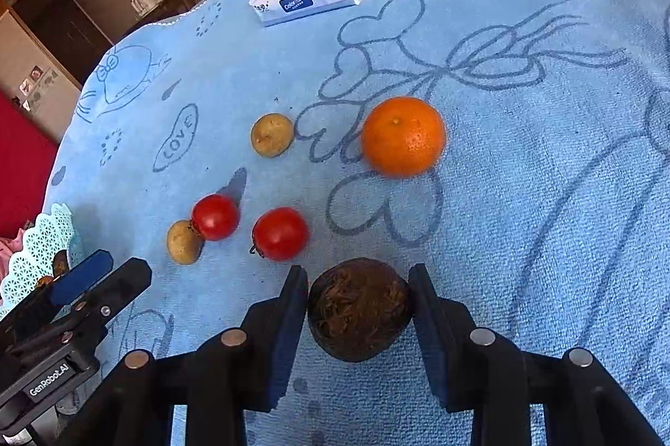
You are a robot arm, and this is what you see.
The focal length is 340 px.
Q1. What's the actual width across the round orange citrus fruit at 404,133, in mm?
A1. I'd estimate 39mm.

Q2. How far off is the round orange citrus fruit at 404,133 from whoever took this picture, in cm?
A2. I'd estimate 14.3cm.

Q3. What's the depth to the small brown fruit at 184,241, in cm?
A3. It's about 18.4cm away.

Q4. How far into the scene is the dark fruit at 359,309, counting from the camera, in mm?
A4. Maybe 101mm.

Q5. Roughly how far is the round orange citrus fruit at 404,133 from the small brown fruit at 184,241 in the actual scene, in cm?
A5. ~14.5cm

